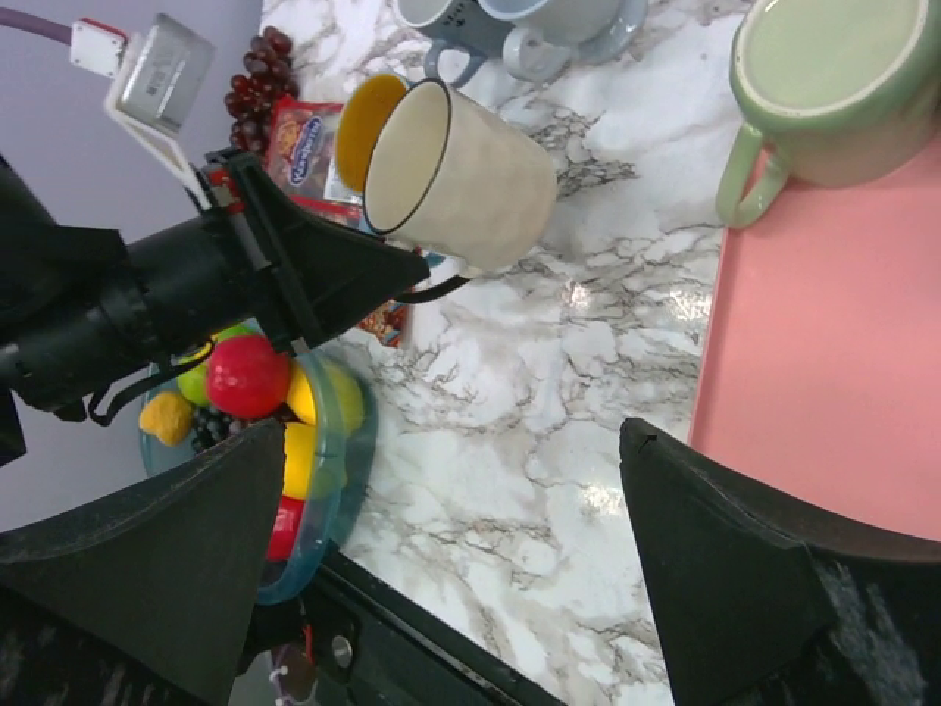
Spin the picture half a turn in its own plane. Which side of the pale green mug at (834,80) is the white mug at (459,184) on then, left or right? Right.
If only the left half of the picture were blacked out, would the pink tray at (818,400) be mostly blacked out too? No.
